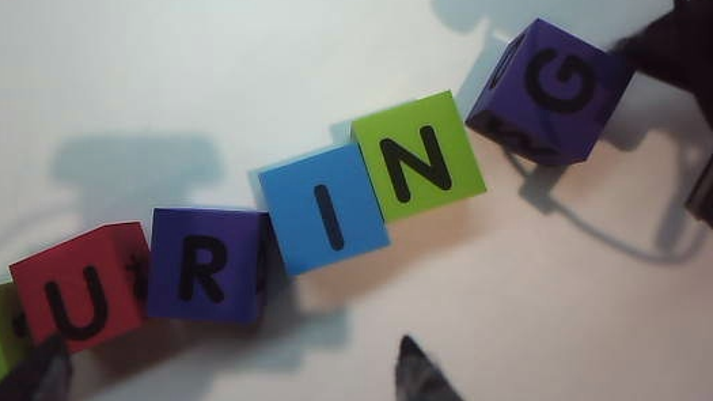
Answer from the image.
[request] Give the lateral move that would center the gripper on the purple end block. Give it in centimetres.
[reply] Right by 12.7 cm.
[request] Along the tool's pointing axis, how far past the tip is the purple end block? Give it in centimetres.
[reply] 19.0 cm.
